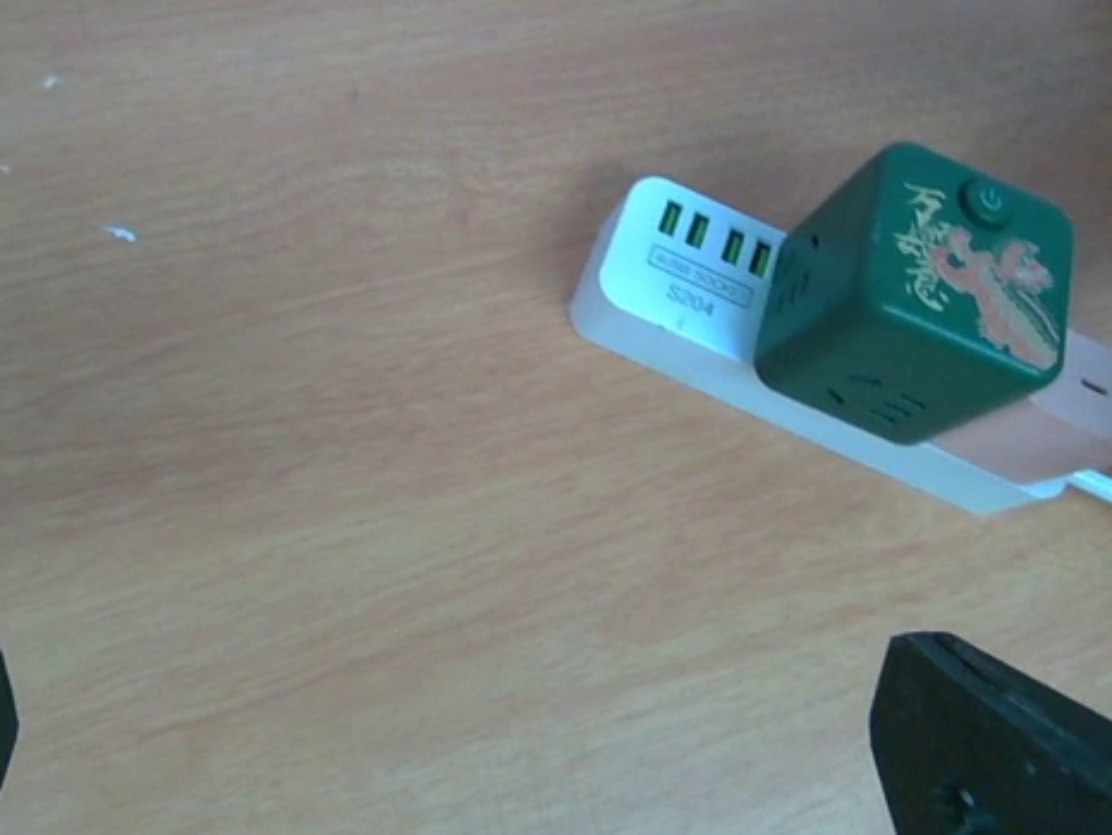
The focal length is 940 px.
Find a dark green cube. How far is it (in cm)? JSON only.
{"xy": [914, 317], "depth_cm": 22.2}
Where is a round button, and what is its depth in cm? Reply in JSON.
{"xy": [984, 199], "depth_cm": 23.7}
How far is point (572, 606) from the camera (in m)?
0.280
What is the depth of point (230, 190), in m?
0.306
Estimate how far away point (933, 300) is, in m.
0.224
